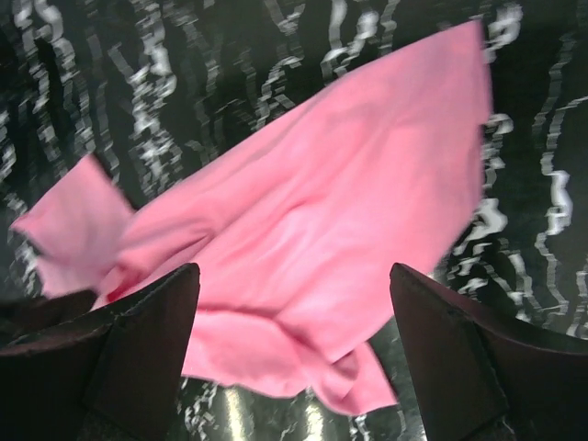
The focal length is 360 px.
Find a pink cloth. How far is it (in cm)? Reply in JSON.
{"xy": [360, 183], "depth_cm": 32.6}
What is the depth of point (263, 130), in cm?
35.3
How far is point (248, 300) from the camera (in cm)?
40.1
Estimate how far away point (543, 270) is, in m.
0.301
